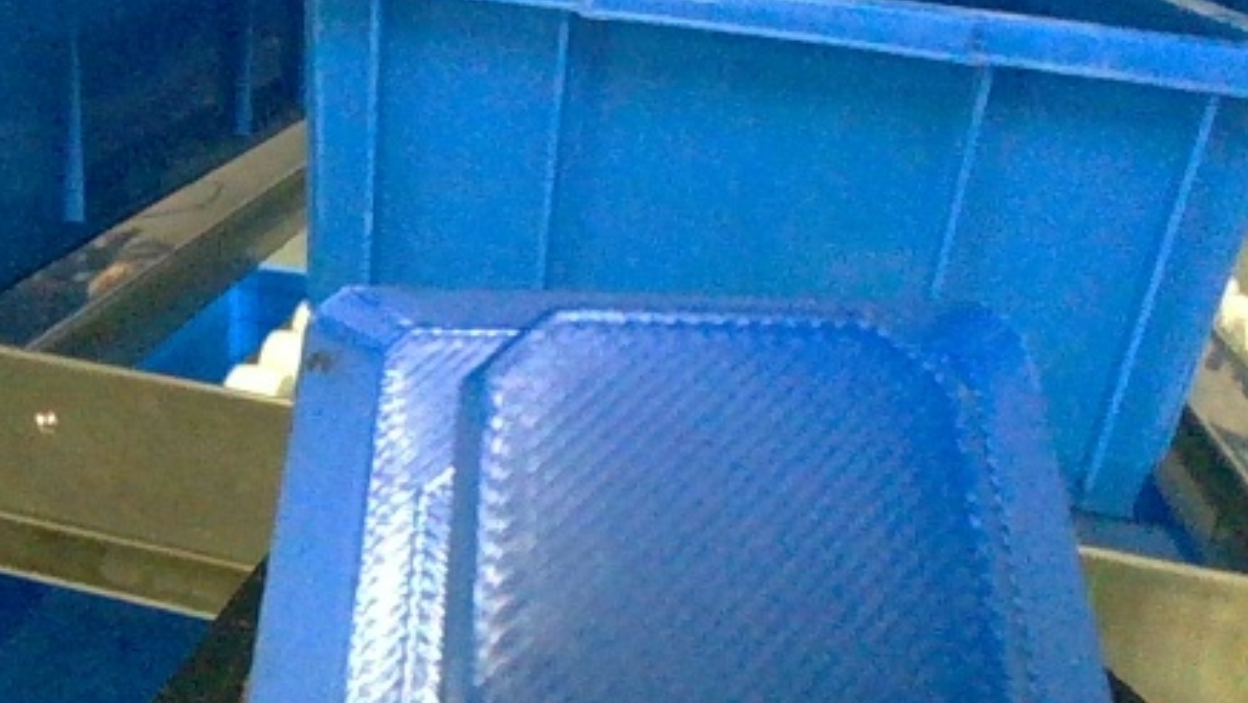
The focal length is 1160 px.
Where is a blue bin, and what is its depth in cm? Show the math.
Position in the image: (807, 101)
Endpoints: (311, 20), (1230, 272)
Span in pixels = √((1230 − 311)² + (272 − 20)²) = 953 px
Real span ≈ 31.6 cm
Distance = focal length × real span ÷ span in pixels = 1160 × 31.6 ÷ 953 = 38.5 cm
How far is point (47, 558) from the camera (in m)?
0.446
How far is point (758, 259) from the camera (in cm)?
40.2
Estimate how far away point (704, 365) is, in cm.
6.8
